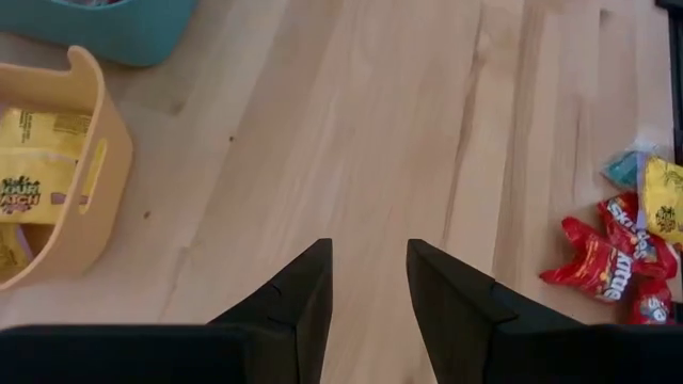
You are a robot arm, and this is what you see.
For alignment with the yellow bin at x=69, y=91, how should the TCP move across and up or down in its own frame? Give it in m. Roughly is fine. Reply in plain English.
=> The sideways and vertical offset from the gripper's axis to the yellow bin at x=69, y=91 is 0.19 m to the left and 0.04 m up.
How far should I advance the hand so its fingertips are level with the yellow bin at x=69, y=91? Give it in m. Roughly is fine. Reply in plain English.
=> Only counting the approach direction, the yellow bin is forward of the fingertip plane by 0.14 m.
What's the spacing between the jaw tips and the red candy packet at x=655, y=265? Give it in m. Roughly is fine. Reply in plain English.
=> The red candy packet at x=655, y=265 lies roughly 0.33 m from the fingertips.
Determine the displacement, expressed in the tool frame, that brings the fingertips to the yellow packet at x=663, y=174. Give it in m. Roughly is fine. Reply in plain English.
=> The TCP reaches the yellow packet at x=663, y=174 after a tool-frame translation of 0.28 m to the right, 0.03 m down and 0.20 m forward.
